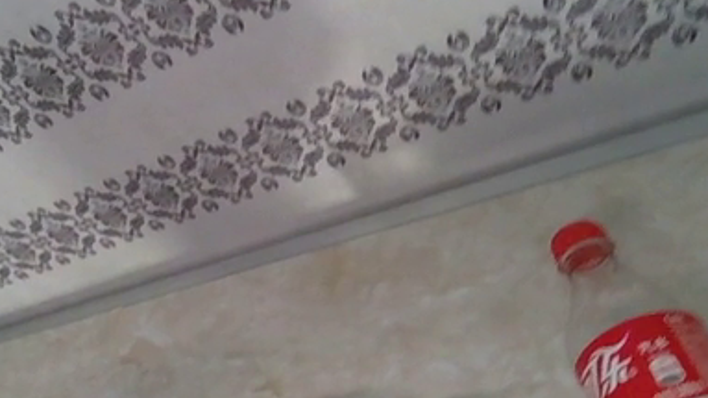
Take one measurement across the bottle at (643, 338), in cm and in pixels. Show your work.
Physical size: about 5.6 cm
Endpoints: (577, 375), (691, 313)
Apparent size = sqrt((691 - 577)^2 + (375 - 313)^2) = 130 px
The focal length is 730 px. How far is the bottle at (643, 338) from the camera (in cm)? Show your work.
Depth = focal length * physical size / apparent size = 730 * 5.6 / 130 = 31.4 cm
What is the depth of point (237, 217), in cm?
61.0
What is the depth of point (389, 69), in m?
0.47
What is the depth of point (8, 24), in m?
0.48
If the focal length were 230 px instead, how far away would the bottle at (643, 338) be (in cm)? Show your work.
Depth = focal length * physical size / apparent size = 230 * 5.6 / 130 = 9.9 cm
